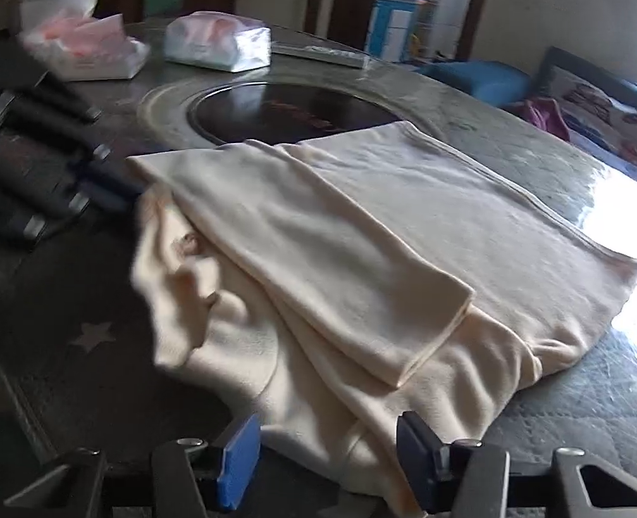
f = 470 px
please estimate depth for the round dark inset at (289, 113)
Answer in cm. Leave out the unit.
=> 49.2
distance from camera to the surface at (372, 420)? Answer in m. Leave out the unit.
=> 0.177
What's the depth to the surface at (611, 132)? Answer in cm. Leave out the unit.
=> 153.0
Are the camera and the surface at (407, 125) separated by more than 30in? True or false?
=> false
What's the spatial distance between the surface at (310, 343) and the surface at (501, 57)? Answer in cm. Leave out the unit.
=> 217.1
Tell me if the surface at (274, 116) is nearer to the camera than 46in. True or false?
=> true
